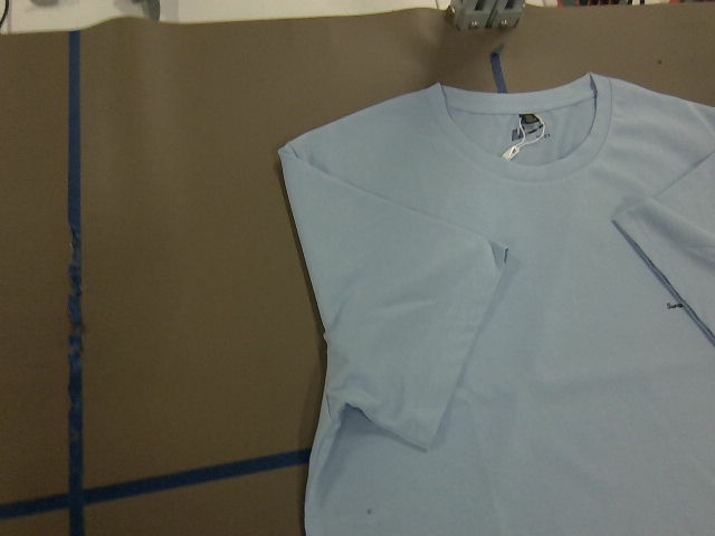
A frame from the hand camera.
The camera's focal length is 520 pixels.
Operator: So how far away from us is the spot at pixel (399, 22) in this picture? I need it in millimeters. Tell me briefly.
Robot: Looks like 530 mm.
Operator: So how far away from us is the spot at pixel (76, 407) in this picture? I need it in millimeters. Tell me briefly.
Robot: Looks like 377 mm.
Operator: So how far away from us is the spot at pixel (682, 30) in this picture? I need it in millimeters. Tell me briefly.
Robot: Looks like 571 mm.
Operator: So how far away from us is the spot at pixel (634, 262) in this picture? I need it in millimeters. Tell me briefly.
Robot: Looks like 464 mm.
